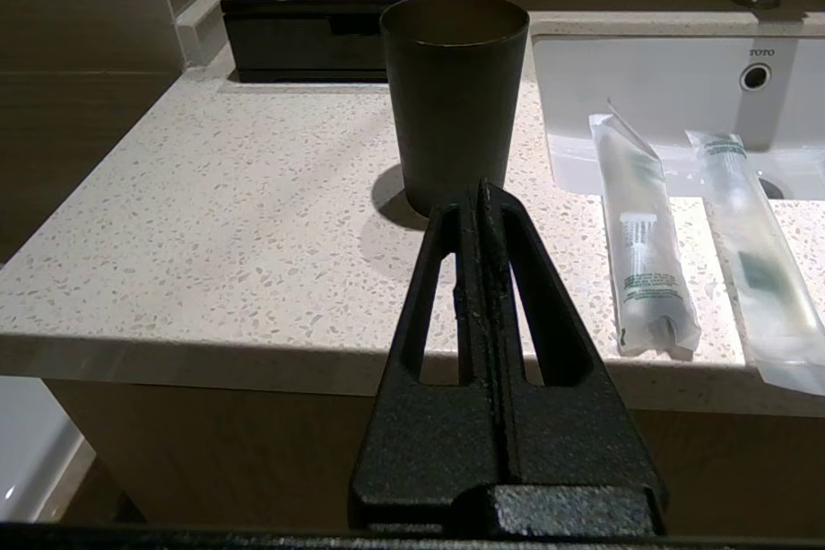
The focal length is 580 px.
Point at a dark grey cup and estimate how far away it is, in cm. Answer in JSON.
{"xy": [454, 96], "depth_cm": 29.7}
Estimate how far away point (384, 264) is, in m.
0.330
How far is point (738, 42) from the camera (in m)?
0.593
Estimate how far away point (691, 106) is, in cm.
63.9
